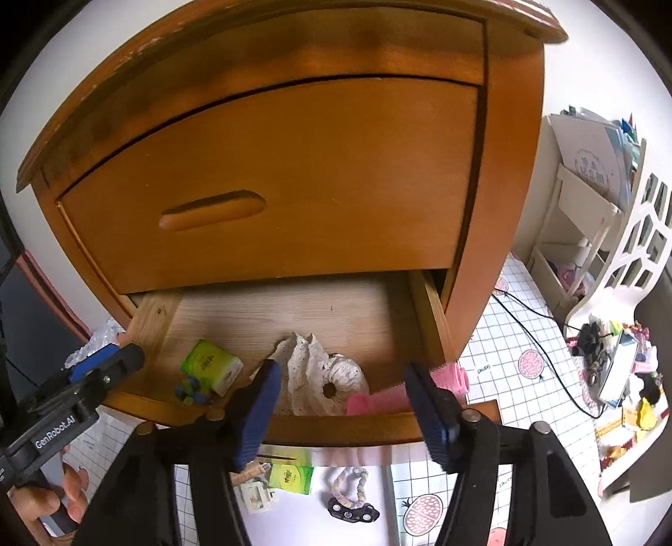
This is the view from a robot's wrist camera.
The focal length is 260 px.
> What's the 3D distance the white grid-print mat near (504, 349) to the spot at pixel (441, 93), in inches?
About 19.1 inches.
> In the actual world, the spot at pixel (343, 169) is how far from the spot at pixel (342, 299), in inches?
About 8.1 inches.
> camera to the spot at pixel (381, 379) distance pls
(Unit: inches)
About 10.2 inches.
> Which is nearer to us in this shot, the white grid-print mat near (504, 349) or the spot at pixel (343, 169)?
The spot at pixel (343, 169).
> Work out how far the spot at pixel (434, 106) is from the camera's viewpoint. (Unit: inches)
About 4.5 inches.
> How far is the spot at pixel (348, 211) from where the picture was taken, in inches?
About 6.8 inches.
